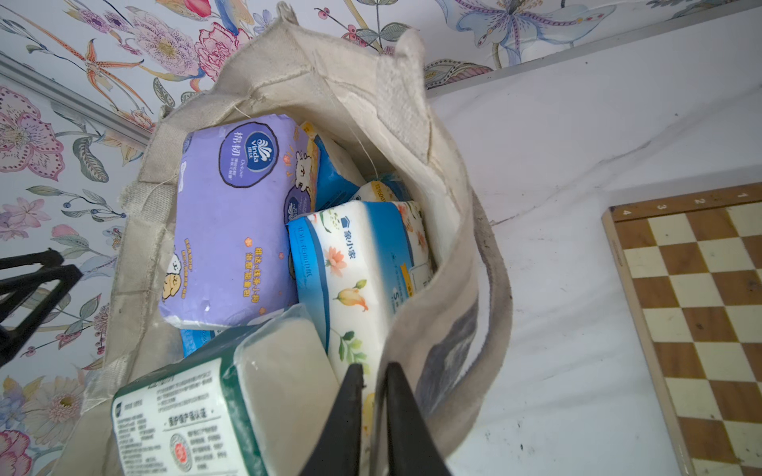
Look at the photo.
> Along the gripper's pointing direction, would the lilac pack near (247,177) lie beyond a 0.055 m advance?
yep
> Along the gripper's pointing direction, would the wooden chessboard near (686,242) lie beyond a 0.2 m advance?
nope
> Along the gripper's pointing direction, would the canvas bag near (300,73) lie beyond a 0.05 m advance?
yep
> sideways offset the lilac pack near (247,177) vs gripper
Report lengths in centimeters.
Estimate: 8.4 cm left.
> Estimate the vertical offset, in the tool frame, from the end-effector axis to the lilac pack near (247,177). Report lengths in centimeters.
For the arm to point straight at the lilac pack near (247,177), its up/down shift in the end effector's frame is 3.7 cm up.
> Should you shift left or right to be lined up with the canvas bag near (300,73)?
Left for the canvas bag near (300,73).
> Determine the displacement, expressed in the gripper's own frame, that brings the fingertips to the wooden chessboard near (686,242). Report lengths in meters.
The gripper should go 0.281 m right, 0.030 m down and 0.148 m forward.
